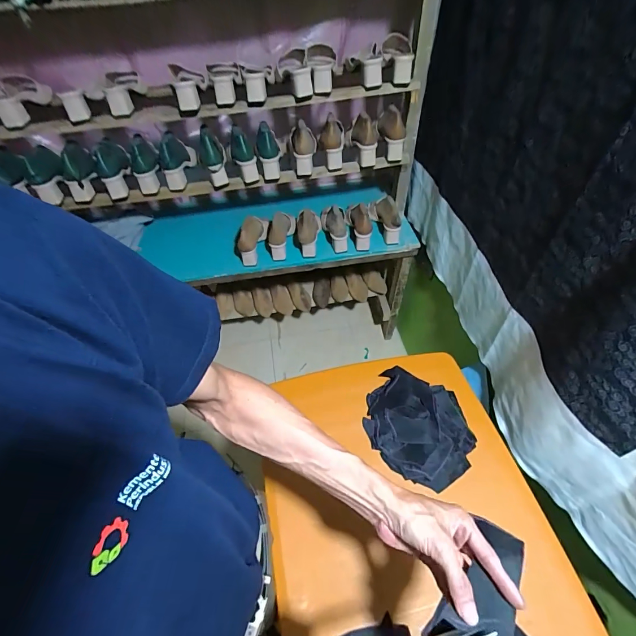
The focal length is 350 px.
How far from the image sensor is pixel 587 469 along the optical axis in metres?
0.64

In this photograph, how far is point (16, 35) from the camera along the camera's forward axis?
1.00 meters

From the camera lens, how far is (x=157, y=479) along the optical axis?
23.3 centimetres

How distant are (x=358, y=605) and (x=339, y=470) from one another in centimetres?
33.3

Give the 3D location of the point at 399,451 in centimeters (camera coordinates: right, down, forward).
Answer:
(16.2, 26.5, 70.7)

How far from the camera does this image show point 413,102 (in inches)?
41.09

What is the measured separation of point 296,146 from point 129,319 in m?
1.04

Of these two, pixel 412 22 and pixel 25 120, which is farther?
pixel 412 22

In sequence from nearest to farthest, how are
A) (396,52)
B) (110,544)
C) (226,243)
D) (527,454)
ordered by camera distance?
(110,544), (527,454), (396,52), (226,243)

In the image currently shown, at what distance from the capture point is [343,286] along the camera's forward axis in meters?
1.60

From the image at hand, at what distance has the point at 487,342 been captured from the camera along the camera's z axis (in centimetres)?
94.3

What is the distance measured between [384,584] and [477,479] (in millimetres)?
251

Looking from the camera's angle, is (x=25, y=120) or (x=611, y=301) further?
(x=25, y=120)

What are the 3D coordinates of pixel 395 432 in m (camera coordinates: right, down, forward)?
(0.157, 0.232, 0.719)

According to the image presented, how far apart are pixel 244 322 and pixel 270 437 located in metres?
1.48

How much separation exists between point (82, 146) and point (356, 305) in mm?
1288

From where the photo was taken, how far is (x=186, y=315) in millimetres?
322

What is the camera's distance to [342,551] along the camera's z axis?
622mm

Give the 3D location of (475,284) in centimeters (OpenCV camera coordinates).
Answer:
(42.8, -9.1, 96.1)

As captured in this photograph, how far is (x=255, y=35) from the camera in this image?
1.12 metres

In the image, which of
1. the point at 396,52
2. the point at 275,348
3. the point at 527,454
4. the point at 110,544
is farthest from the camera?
the point at 275,348

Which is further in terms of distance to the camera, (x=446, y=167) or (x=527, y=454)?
(x=446, y=167)

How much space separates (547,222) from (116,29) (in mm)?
1028
